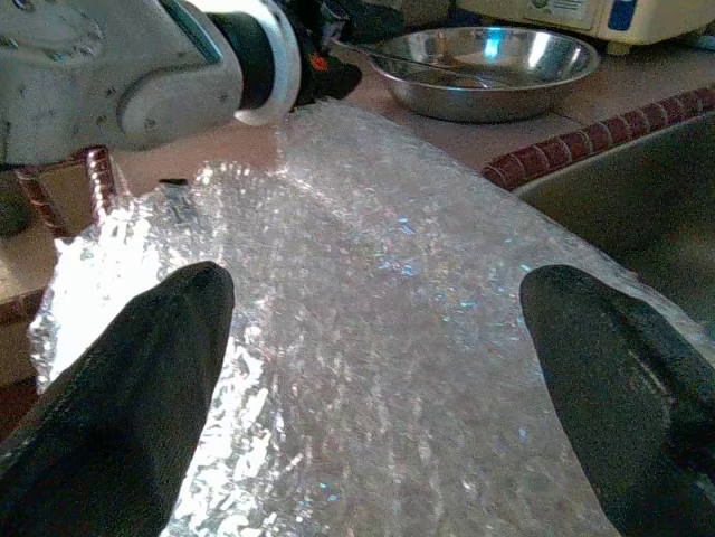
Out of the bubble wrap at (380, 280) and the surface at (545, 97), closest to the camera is the bubble wrap at (380, 280).
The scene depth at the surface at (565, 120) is 30.4 centimeters.
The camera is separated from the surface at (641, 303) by 7.4 centimeters.
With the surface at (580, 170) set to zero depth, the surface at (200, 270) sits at -19.5 centimeters.
